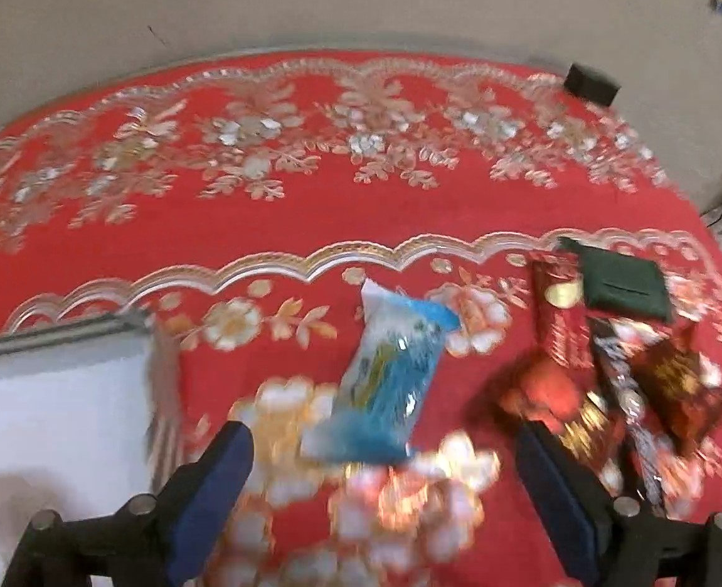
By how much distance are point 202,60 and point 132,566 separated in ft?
1.563

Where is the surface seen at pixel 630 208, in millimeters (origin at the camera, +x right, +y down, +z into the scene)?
(233, -79, 272)

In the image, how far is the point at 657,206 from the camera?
283 mm

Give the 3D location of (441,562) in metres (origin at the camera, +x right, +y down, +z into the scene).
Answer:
(0.032, 0.111, 0.129)

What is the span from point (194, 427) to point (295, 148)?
0.654 feet

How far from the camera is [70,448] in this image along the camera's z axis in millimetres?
135

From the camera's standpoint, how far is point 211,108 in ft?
0.978

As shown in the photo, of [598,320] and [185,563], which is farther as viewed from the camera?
[598,320]

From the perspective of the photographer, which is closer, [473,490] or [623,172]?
[473,490]

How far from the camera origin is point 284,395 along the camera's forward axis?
16.7cm

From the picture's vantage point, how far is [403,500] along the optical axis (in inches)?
5.70

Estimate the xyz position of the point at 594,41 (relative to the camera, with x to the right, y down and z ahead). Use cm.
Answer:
(34.0, -39.0, 41.0)

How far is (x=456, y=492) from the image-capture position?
5.79 inches

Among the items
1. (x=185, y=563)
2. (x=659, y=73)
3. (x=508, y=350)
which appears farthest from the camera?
(x=659, y=73)

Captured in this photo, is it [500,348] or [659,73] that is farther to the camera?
[659,73]

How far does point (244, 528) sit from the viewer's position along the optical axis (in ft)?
0.435

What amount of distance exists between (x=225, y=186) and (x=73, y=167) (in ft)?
0.538

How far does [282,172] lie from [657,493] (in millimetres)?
298

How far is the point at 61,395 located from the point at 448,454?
19.4 cm

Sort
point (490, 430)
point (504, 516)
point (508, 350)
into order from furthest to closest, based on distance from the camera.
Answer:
point (508, 350) → point (490, 430) → point (504, 516)

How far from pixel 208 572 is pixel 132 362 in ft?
0.337

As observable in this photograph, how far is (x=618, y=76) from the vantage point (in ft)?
1.511

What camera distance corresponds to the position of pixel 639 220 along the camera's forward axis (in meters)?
0.265
